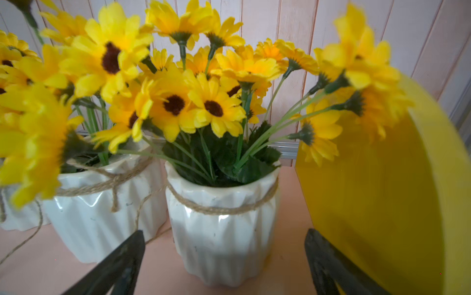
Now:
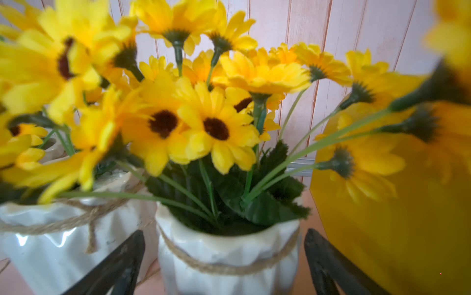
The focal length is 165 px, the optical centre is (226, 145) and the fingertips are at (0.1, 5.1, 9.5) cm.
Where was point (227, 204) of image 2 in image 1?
[222, 171]
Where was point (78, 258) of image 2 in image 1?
[105, 215]
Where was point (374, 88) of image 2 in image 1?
[332, 77]
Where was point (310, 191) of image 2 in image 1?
[295, 169]
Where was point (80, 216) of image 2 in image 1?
[105, 181]
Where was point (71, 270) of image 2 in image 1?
[99, 224]
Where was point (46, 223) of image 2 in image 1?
[80, 186]
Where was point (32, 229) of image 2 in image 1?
[69, 191]
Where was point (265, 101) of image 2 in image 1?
[250, 87]
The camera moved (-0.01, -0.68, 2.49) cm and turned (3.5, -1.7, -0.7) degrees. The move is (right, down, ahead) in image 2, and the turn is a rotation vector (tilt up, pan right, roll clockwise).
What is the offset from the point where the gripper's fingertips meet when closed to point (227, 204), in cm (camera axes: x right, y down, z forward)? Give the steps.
Same point in image 1: (222, 171)
Lens distortion: small, but non-square pixels can throw off triangulation
Depth ≈ 8.2 cm
Right of the camera ≈ 0.1 cm
Down from the camera ≈ 2.8 cm
Offset = (right, down, depth) - fingertips = (0.1, 2.8, 8.2) - (0.1, 5.1, 9.5) = (0.0, -2.3, -1.3) cm
Between the fingers? no
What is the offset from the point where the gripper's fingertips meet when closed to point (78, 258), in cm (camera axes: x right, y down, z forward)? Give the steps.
Same point in image 1: (105, 215)
Lens distortion: small
Corrected for the turn = (105, 215) rotated by (-3.5, 1.7, 0.7) degrees = (108, 224)
Disparity in y = 224 - 258 = -34 px
Pixels from centre = 224 - 145 = 79 px
Depth = (focal length * move down - pixels from centre * move ahead) / disparity = (165 * (-0.68) - 79 * 2.49) / (-34) = (-112.2 - 196.71) / (-34) = -308.91 / (-34) = 9.1 cm
Right of the camera ≈ -8.2 cm
Down from the camera ≈ 5.8 cm
Offset = (right, down, depth) - fingertips = (-8.2, 5.8, 9.1) - (0.1, 5.1, 9.5) = (-8.3, 0.7, -0.4) cm
Between the fingers? no
